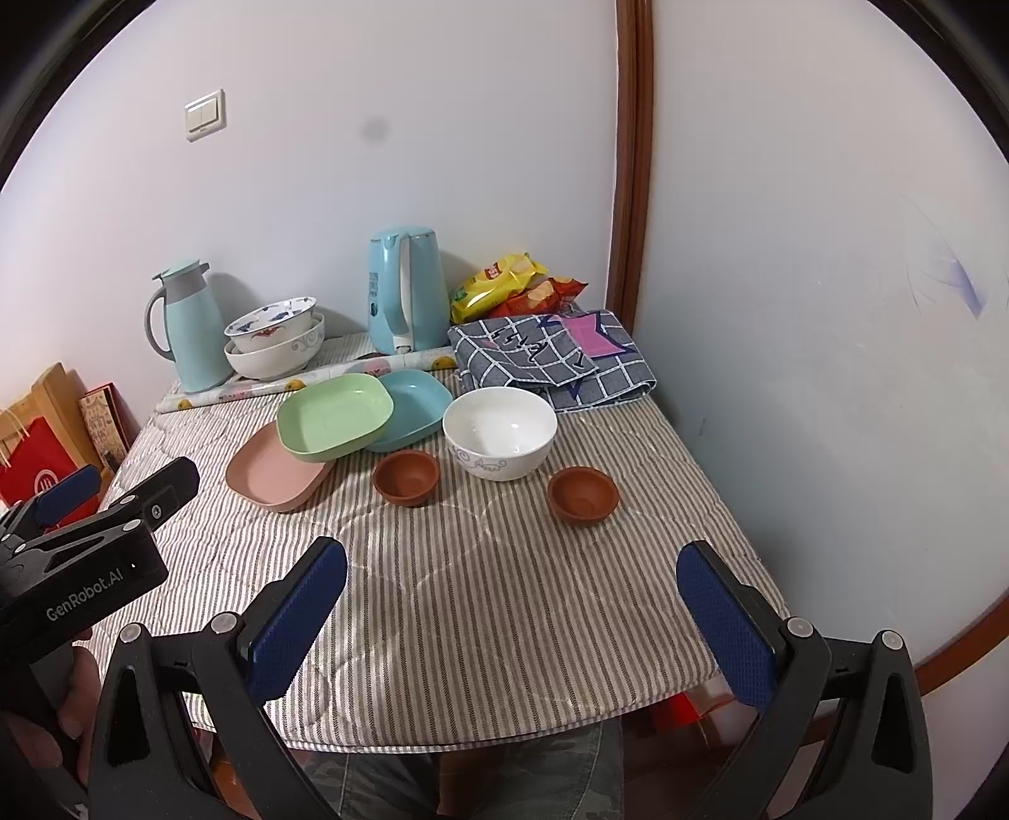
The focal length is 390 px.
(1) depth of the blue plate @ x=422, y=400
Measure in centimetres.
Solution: Approximately 52.2 cm
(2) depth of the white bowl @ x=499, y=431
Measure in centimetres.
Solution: Approximately 45.4 cm
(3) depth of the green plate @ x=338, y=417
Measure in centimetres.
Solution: Approximately 45.3 cm
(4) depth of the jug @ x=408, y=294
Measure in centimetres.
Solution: Approximately 55.5 cm
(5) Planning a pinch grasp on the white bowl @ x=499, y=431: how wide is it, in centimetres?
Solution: Approximately 11.6 cm
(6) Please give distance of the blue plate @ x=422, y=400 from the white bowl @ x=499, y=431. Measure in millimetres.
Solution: Approximately 135 mm
